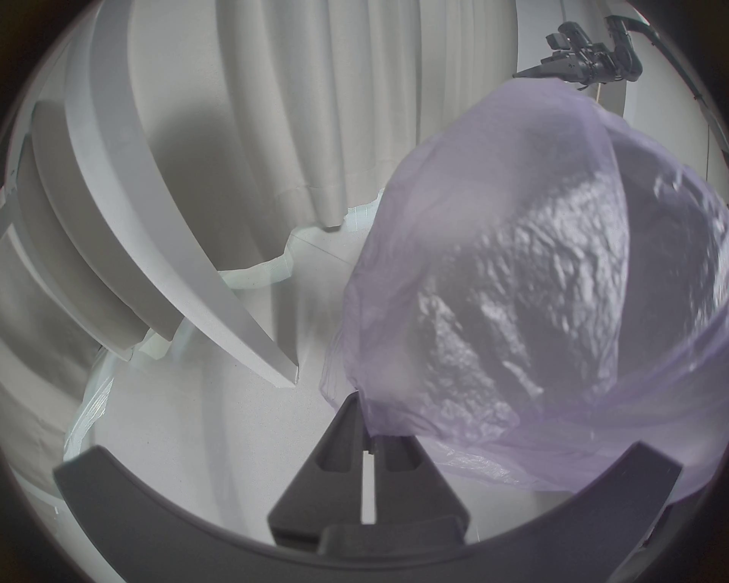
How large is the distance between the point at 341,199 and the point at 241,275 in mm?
251

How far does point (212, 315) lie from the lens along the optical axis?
94 mm

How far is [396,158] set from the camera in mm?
466

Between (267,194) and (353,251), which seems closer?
(267,194)

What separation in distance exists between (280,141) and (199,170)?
0.13m

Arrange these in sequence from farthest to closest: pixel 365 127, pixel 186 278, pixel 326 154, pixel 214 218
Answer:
pixel 365 127 > pixel 326 154 > pixel 214 218 > pixel 186 278

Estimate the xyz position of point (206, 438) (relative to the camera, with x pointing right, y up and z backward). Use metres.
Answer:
(-0.192, -0.179, -0.163)

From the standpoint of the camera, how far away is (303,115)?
0.23m

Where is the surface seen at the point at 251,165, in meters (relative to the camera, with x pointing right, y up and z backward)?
(-0.168, 0.188, -0.236)

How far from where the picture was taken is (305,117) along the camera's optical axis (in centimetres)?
23.0

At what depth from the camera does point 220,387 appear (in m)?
0.21

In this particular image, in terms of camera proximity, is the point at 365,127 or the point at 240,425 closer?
the point at 240,425

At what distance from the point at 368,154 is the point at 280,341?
416 millimetres

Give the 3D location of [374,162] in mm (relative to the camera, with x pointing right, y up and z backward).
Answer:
(27, 314, -424)

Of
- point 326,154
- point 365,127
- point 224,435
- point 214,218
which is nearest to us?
point 224,435

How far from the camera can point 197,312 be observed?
90 mm

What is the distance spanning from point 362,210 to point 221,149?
1.218 feet

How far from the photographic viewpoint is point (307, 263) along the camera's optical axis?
37.3 centimetres

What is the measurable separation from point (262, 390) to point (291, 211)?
31.6cm

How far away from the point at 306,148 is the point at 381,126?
0.25 metres

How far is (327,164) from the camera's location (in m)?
0.30

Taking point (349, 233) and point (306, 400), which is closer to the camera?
point (306, 400)

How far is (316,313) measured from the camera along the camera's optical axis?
286mm
